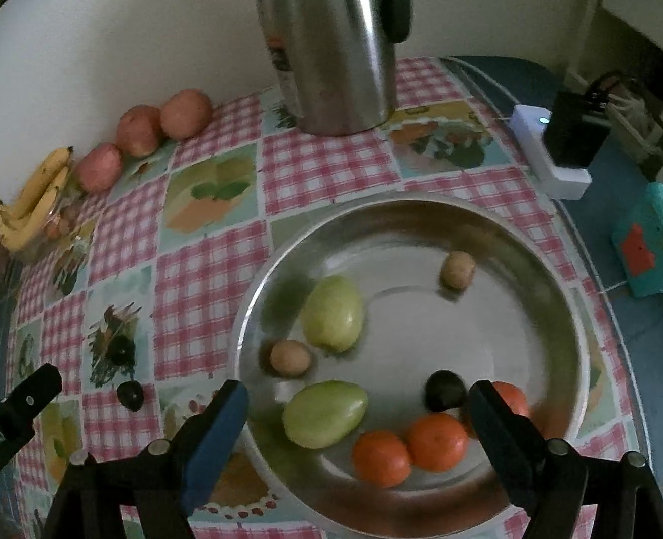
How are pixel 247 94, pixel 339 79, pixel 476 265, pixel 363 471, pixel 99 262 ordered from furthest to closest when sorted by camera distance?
pixel 247 94, pixel 99 262, pixel 339 79, pixel 476 265, pixel 363 471

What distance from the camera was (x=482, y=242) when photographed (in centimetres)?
20.4

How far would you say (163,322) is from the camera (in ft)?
0.800

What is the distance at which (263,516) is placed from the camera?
16.2cm

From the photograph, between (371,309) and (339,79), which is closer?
(371,309)

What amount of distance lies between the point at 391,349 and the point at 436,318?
1.51 inches

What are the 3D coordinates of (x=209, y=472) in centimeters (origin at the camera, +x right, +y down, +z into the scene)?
(-3.7, 5.7, 7.0)

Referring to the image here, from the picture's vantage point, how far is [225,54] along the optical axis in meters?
0.329

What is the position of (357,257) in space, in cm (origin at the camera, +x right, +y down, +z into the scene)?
(1.9, -0.9, 23.0)

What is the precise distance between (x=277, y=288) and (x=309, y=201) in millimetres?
93

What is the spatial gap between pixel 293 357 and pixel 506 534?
0.641ft

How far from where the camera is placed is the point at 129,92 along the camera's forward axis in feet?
1.059

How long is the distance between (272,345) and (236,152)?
8.98 inches

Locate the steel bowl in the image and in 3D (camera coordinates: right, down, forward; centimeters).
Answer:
(533,290), at (14.0, 1.2, 18.1)

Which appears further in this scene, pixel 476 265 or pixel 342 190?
pixel 342 190

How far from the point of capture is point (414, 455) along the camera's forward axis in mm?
147

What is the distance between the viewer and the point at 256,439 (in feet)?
0.532

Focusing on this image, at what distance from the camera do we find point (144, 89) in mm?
330
